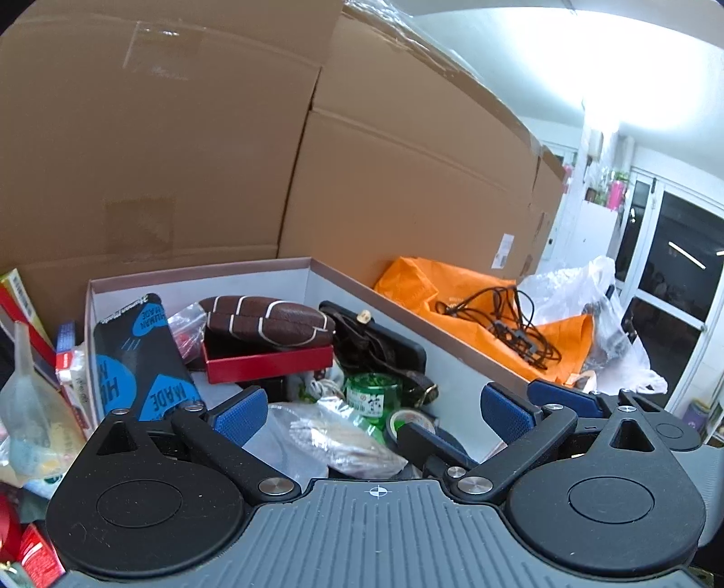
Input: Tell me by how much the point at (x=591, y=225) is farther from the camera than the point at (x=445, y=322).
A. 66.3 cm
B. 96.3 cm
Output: B
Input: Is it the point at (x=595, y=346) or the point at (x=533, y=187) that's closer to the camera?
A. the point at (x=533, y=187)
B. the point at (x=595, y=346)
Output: B
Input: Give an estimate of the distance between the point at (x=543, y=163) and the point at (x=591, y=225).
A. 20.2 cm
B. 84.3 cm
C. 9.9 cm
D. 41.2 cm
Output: B
